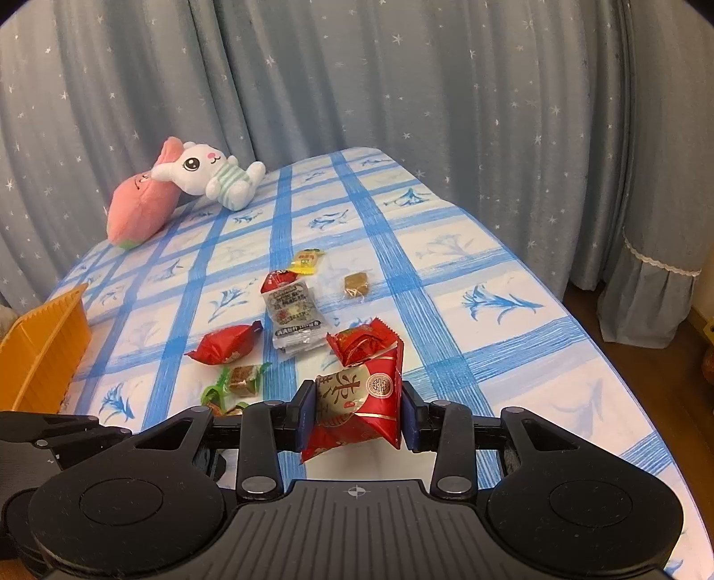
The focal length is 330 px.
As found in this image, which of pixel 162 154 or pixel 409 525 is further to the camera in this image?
pixel 162 154

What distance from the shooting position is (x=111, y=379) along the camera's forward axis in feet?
0.918

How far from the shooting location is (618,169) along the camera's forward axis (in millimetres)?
852

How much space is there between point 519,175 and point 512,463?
1.085m

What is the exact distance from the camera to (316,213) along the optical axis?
0.457 m

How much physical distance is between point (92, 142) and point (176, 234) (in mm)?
473

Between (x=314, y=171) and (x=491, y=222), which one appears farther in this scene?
(x=491, y=222)

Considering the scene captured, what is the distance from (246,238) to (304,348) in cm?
25.9

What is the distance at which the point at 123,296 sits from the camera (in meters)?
0.406

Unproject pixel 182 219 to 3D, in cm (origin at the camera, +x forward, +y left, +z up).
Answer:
(61.4, 36.3, 18.6)

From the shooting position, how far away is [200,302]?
1.147 feet

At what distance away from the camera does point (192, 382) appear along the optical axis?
0.258 m

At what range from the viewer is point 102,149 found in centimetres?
61.2

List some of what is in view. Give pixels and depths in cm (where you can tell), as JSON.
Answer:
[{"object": "orange basket", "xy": [43, 353]}, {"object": "red triangular packet", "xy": [359, 402], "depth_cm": 12.5}]

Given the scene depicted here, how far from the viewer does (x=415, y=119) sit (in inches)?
29.53

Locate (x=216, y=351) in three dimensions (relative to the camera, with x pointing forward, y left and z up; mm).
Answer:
(249, 112, -34)

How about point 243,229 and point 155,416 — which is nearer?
point 155,416

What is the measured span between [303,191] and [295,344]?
0.377 m
